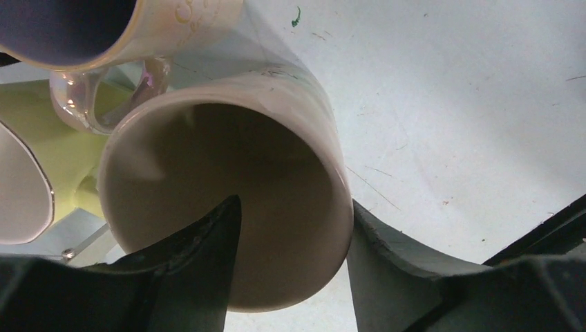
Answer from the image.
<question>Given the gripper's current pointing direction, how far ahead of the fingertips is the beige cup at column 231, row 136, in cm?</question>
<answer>Approximately 6.5 cm.</answer>
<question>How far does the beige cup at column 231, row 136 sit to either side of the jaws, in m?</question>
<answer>For the beige cup at column 231, row 136: 0.042 m to the left.</answer>
